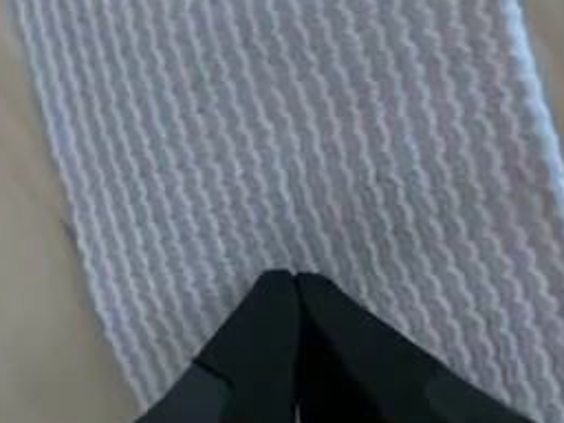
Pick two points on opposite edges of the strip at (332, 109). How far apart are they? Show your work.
Physical size ≈ 7.4 cm
Edges: (65, 182), (530, 55)
Size in the image = √((530 - 65)² + (182 - 55)²) = 482 px
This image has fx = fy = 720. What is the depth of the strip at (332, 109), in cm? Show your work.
Depth = focal length · physical size / size in the image = 720 · 7.4 / 482 = 11.1 cm
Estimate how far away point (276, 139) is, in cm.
10.8
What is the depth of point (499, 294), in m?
0.10
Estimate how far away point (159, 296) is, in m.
0.12
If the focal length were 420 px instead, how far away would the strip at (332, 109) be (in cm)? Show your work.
Depth = focal length · physical size / size in the image = 420 · 7.4 / 482 = 6.4 cm
